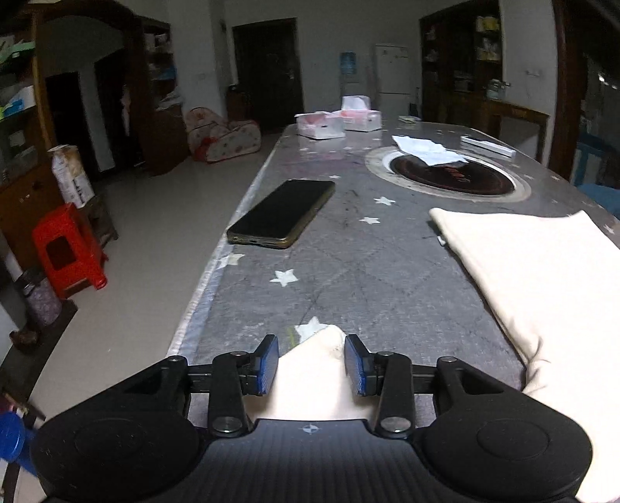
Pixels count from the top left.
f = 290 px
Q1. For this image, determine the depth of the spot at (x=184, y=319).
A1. 208 millimeters.

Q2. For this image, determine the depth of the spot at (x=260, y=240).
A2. 279 millimeters.

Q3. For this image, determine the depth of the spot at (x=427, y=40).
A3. 3225 millimeters.

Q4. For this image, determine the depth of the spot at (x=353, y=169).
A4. 456 millimeters.

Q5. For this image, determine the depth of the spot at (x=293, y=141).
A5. 675 millimeters.

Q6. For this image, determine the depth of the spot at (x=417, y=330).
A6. 182 millimeters.

